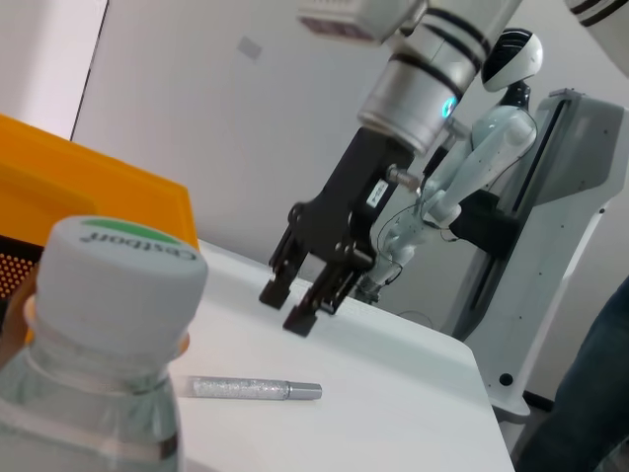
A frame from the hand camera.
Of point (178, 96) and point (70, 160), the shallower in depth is point (70, 160).
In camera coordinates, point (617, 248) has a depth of 2480mm.
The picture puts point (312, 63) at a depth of 797mm.
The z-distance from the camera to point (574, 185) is 1869mm.
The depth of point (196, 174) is 838mm.
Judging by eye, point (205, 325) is 545mm from the camera.
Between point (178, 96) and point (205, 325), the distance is 394mm.
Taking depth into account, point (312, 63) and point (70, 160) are 393mm apart.
